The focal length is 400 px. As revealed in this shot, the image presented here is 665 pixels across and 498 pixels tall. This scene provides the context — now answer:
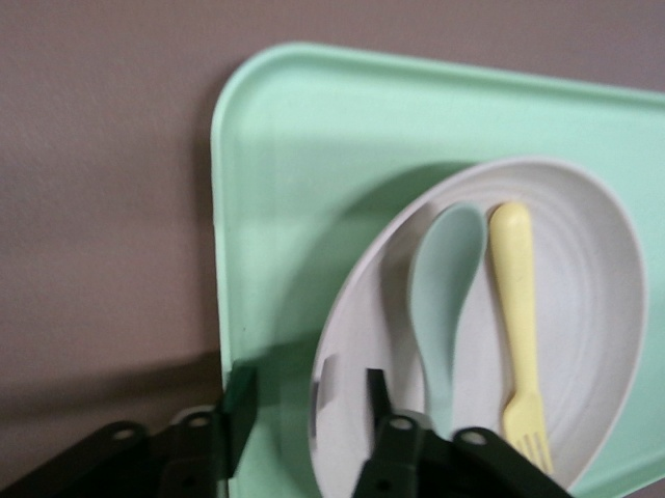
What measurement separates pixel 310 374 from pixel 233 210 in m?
0.077

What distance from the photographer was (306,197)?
156mm

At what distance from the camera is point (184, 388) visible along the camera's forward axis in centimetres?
15.5

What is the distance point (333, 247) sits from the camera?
0.165 meters

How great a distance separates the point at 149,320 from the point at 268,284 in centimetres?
4.5

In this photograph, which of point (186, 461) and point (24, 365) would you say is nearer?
point (186, 461)

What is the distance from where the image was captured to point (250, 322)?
15.6 cm

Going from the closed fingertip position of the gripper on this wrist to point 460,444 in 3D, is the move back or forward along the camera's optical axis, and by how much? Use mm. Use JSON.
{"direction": "back", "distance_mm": 57}

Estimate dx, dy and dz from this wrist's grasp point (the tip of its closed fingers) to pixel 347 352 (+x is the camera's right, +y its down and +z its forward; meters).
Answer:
(0.015, -0.021, 0.002)

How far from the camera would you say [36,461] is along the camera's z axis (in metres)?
0.139

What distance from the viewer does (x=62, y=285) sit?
0.132 meters

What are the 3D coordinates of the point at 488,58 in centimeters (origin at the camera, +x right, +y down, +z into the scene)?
(7.0, -8.9, 18.2)

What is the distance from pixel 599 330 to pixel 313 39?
0.224 m

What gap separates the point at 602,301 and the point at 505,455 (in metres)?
0.171

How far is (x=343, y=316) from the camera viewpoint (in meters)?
0.166

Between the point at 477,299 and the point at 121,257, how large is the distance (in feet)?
0.519

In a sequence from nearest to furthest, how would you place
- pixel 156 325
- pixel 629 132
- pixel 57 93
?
pixel 57 93
pixel 156 325
pixel 629 132

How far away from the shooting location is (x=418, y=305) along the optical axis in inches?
6.34

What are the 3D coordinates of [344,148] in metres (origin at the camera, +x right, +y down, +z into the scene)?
(0.003, -0.041, 0.159)

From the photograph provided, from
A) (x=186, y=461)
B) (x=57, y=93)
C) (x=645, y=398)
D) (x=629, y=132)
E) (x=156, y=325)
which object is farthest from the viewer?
(x=645, y=398)

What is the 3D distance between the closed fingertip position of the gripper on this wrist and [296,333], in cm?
3.0

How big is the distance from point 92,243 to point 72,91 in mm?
48

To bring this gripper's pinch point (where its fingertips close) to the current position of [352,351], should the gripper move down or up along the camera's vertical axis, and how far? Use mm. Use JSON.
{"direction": "up", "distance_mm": 22}

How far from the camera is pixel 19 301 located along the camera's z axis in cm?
12.8

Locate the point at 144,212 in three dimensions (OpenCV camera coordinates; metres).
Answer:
(-0.065, -0.014, 0.138)

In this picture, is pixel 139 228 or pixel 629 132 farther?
pixel 629 132

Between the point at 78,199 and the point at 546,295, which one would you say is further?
the point at 546,295
